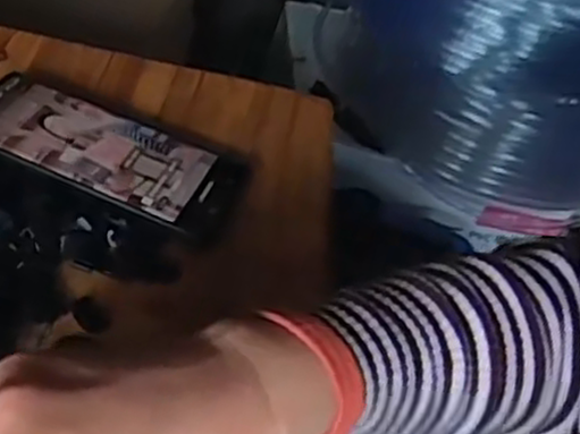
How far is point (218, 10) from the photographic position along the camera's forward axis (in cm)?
127.9

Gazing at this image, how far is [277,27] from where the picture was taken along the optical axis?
50.86 inches

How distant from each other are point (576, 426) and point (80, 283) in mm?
224

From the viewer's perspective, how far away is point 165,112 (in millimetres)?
525

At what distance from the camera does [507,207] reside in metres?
1.037

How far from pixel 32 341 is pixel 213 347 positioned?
135 mm

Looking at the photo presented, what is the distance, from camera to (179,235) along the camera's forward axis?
17.04 inches

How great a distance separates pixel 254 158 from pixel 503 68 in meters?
0.490

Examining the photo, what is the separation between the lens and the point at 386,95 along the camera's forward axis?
1002mm

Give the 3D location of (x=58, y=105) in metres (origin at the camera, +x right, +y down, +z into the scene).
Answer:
(-0.139, -0.068, 0.481)

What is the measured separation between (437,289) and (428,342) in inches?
1.12

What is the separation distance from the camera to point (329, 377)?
27.3 centimetres

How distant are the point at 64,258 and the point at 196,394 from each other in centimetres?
17.7

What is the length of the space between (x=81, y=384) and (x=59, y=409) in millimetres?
13

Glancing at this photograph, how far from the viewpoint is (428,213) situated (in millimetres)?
1075

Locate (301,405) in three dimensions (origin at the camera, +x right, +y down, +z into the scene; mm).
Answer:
(2, 59, 264)

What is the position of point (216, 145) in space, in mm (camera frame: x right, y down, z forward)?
(-47, -43, 506)

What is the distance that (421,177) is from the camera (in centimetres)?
101.4
